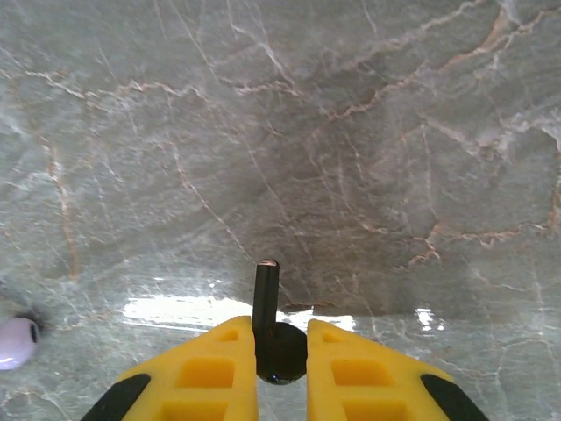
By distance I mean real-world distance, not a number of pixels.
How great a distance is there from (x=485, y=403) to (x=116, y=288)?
4.78 inches

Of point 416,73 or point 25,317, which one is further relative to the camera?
point 25,317

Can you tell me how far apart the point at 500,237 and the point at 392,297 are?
33 mm

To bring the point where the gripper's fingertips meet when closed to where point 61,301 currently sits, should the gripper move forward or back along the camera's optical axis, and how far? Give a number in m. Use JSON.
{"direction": "forward", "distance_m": 0.019}

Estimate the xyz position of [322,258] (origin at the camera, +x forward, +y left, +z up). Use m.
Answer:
(0.098, -0.011, -0.014)

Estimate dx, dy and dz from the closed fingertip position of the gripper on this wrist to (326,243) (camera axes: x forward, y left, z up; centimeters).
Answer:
(0.3, -1.2, 2.5)

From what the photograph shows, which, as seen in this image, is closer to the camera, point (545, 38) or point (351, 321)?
point (545, 38)

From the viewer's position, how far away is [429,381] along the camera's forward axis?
6.1cm

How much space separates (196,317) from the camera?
108 mm

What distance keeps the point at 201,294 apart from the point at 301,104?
0.064m

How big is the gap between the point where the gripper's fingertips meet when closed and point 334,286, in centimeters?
2.0

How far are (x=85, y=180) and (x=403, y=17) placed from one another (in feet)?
0.312

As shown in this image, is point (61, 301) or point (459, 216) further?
point (61, 301)

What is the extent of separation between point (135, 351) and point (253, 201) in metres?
0.068

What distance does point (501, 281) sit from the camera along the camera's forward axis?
9.4 centimetres

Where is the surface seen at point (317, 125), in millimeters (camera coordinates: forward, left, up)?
(88, -9, 21)

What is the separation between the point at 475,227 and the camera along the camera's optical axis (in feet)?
0.297

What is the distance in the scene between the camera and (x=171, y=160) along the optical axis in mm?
95

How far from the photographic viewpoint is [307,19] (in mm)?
81

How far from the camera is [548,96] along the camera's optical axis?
80 mm

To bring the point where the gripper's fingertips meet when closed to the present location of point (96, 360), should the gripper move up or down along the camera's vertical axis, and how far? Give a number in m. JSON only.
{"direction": "down", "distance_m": 0.018}

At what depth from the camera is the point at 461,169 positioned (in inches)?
3.42

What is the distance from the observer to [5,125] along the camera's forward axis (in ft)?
0.319

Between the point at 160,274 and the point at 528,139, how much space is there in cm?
10.7

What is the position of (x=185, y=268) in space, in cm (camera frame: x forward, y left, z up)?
(10.4, 3.0, -1.9)
